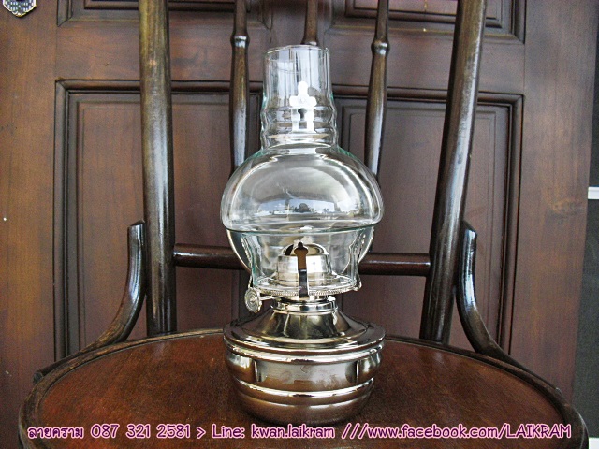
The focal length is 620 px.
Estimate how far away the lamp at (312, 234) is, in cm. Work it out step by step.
Edges: (302, 46), (302, 425)
Actual size ≈ 28.0 cm
Size in pixels = 425 - 46 = 379 px
Distance from the camera = focal length * actual size / size in pixels = 620 * 28.0 / 379 = 45.8 cm
